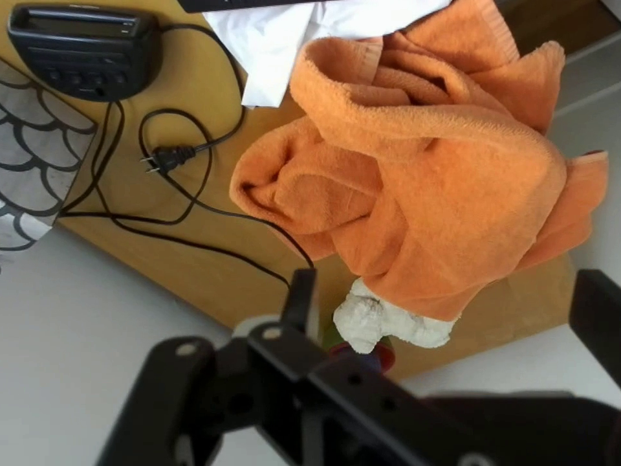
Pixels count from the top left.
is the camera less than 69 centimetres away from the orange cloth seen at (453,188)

yes

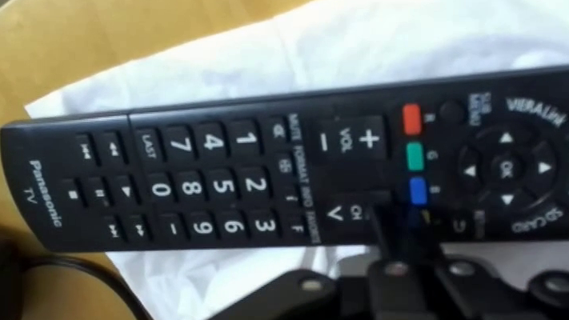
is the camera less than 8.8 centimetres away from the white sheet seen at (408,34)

no

